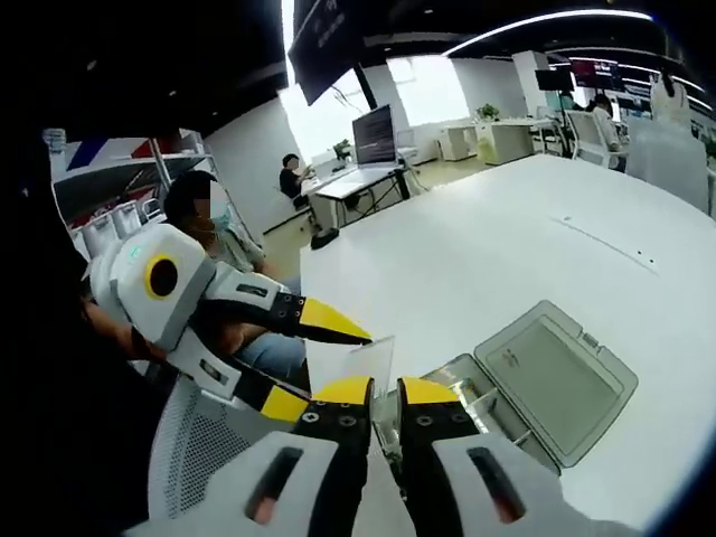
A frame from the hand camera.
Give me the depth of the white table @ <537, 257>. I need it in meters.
approx. 0.347 meters
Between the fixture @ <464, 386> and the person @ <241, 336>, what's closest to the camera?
the person
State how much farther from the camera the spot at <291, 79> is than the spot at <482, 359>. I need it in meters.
approx. 2.817 meters
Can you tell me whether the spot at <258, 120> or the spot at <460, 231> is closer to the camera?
the spot at <460, 231>
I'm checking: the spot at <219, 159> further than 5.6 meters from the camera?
no
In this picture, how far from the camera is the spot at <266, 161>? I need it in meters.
approx. 3.816 meters
